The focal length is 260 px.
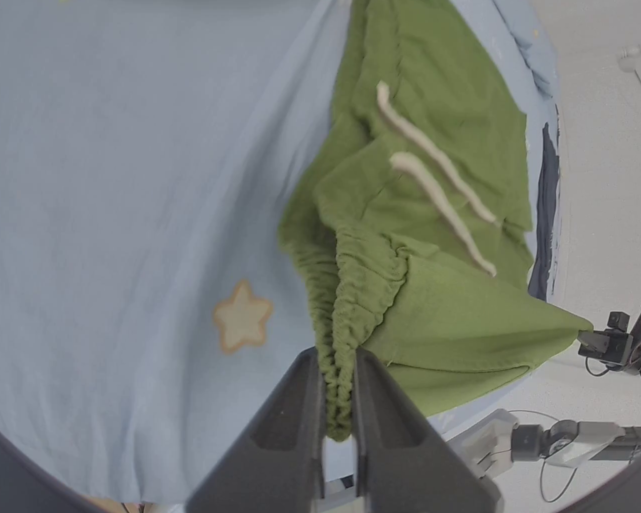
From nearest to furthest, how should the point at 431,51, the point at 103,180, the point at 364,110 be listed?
the point at 103,180
the point at 364,110
the point at 431,51

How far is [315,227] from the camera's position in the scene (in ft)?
0.445

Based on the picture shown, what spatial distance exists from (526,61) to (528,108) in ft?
0.772

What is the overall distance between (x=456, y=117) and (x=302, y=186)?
0.574 ft

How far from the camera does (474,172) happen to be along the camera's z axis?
0.701 feet

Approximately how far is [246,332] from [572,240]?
1.139m

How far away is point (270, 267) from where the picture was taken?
14.2cm

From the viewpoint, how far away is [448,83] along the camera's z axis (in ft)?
0.635

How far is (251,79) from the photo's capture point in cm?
11.7

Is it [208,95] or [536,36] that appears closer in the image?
[208,95]

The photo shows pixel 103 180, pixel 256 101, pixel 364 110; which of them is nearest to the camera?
pixel 103 180

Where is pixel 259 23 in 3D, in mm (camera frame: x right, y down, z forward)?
(-39, -133, 113)

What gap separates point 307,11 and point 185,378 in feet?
0.756

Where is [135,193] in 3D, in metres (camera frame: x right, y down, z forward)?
(-0.082, -0.025, 0.099)

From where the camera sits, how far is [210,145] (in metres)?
0.113

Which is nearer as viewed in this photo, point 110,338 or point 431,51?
point 110,338

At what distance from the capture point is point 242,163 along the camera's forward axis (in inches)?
4.85

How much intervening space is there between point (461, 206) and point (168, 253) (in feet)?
0.733

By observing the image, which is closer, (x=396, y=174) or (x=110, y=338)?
(x=110, y=338)

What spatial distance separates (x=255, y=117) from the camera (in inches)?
4.81

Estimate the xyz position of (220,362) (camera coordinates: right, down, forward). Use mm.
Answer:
(-53, 57, 132)

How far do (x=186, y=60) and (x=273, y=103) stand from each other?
5.2 centimetres

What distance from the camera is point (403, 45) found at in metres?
0.162
